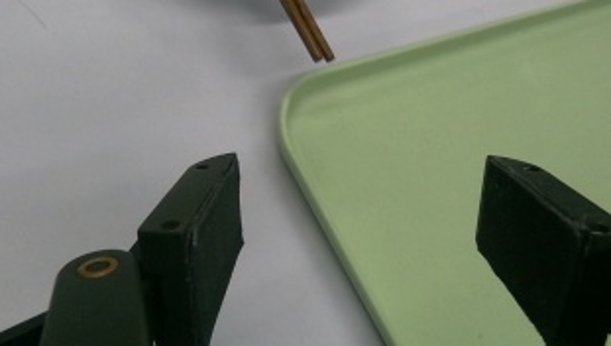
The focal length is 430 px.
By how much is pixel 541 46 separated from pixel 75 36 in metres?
0.287

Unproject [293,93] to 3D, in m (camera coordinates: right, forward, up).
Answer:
(-0.005, 0.197, 0.036)

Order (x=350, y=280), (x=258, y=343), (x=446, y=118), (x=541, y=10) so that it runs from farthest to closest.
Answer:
1. (x=541, y=10)
2. (x=446, y=118)
3. (x=350, y=280)
4. (x=258, y=343)

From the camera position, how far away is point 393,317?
6.90 inches

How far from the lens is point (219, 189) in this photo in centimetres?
8.8

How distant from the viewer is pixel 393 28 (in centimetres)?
25.8

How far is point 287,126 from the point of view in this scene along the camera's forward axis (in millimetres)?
198

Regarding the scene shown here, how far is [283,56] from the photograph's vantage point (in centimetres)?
22.2

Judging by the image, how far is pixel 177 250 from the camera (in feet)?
0.234

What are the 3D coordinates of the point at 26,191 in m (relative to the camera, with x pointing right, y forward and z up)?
(-0.102, 0.159, -0.007)

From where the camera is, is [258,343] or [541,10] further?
[541,10]

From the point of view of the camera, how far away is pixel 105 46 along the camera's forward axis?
0.636ft

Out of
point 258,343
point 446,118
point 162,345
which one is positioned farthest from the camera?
point 446,118

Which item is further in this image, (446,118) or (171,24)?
(446,118)

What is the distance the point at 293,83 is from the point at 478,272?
12.4 centimetres

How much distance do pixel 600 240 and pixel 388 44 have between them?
202mm

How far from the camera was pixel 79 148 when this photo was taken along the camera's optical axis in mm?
171

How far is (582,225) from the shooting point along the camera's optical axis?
0.070 m

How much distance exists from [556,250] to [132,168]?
15.2 centimetres

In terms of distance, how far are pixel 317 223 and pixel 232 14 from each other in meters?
0.118

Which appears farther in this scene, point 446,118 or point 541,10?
point 541,10

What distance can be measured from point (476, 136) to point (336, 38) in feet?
0.313

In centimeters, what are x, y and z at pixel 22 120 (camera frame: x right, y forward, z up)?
(-11.0, 16.9, 2.0)
